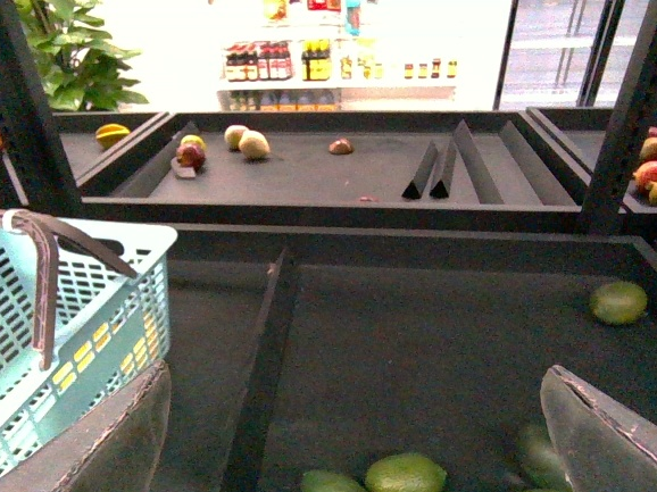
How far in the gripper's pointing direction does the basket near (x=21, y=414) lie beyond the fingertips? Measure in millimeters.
188 mm forward.
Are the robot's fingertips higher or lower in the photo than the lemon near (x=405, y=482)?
In the photo, the robot's fingertips appear higher than the lemon near (x=405, y=482).
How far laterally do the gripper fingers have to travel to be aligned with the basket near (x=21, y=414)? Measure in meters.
About 0.255 m to the left.
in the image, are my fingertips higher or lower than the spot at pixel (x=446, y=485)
In the image, the fingertips appear higher than the spot at pixel (x=446, y=485).
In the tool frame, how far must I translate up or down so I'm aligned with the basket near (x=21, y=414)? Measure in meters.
Move the gripper 0.213 m down.
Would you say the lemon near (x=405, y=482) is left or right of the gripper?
Pretty sure it's right.
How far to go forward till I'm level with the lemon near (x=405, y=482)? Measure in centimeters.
Still 21.5 cm.
